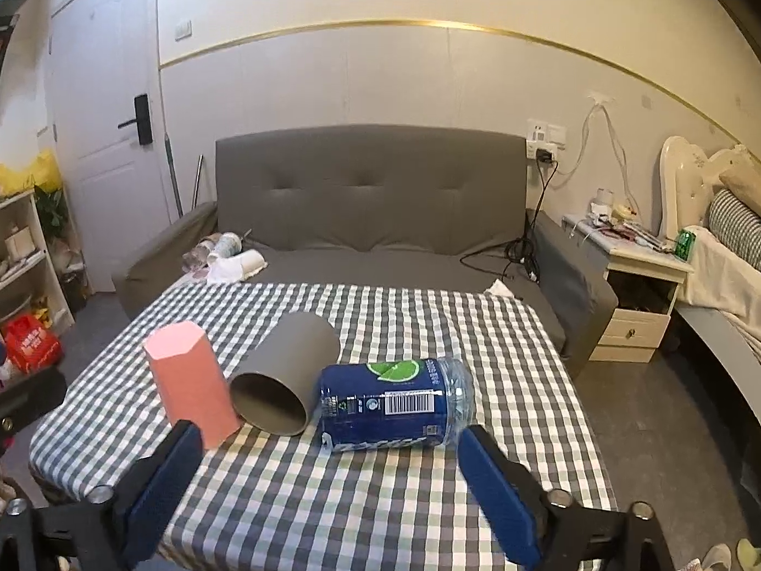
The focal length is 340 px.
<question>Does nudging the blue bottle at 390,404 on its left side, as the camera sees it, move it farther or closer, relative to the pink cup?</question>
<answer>farther</answer>
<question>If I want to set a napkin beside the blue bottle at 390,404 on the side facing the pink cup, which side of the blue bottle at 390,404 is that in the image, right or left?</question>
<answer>left</answer>
